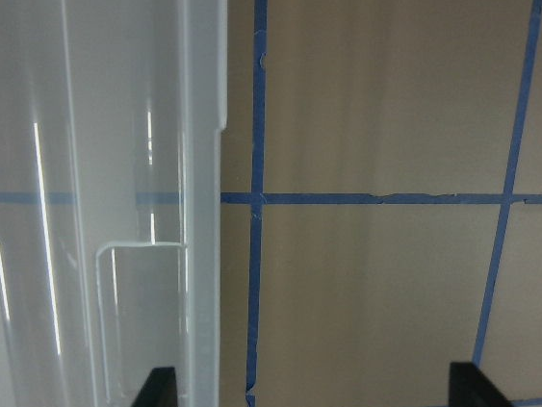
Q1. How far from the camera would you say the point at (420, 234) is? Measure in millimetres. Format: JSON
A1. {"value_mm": 424}

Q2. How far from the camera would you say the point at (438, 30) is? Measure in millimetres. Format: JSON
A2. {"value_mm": 376}

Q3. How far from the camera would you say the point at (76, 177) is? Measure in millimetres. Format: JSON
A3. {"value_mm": 371}

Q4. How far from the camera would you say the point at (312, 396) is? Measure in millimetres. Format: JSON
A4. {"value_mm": 459}

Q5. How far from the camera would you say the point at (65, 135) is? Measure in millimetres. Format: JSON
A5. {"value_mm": 361}

